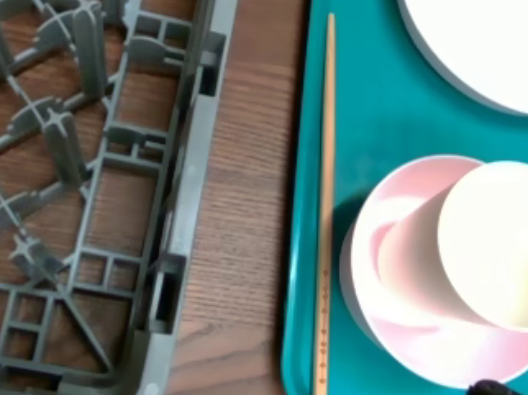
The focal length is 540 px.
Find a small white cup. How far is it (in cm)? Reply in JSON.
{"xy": [487, 261], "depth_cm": 23.0}
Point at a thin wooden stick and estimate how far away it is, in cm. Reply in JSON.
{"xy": [330, 46], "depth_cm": 33.6}
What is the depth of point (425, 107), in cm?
34.3
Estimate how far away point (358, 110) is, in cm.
33.5
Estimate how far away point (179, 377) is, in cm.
28.6
